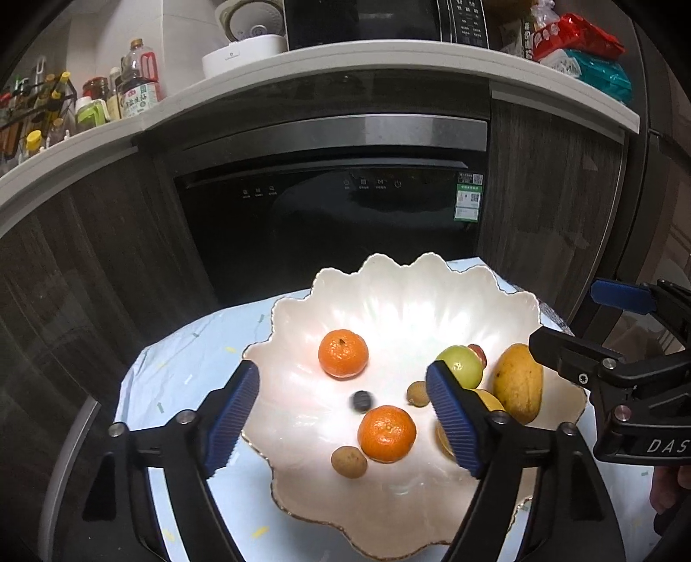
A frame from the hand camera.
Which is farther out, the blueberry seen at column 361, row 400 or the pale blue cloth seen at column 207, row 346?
the pale blue cloth
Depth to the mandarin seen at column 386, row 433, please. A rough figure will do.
around 0.17 metres
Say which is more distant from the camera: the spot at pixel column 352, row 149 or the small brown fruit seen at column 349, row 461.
the spot at pixel column 352, row 149
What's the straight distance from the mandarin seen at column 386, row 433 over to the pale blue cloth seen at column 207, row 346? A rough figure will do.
around 0.24 metres
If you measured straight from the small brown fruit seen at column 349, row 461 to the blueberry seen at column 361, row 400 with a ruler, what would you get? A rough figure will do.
around 0.06 metres
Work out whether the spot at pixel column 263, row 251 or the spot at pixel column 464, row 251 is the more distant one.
the spot at pixel column 263, row 251
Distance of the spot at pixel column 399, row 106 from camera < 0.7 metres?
yes
